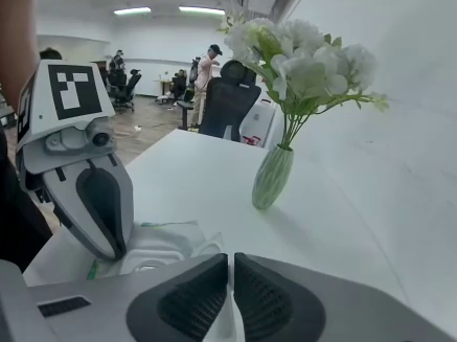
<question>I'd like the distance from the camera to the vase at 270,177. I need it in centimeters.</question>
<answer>27.0 centimetres.</answer>
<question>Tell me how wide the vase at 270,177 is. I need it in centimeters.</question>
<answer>5.4 centimetres.</answer>
